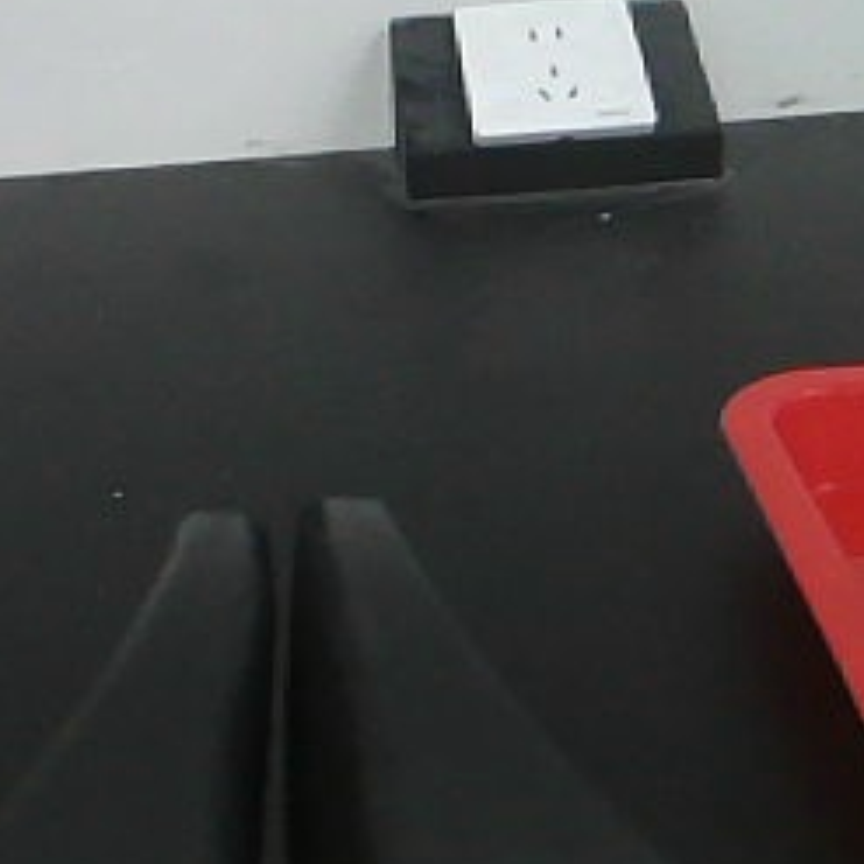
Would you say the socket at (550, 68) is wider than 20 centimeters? nope
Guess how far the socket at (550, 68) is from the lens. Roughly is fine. approximately 33 inches
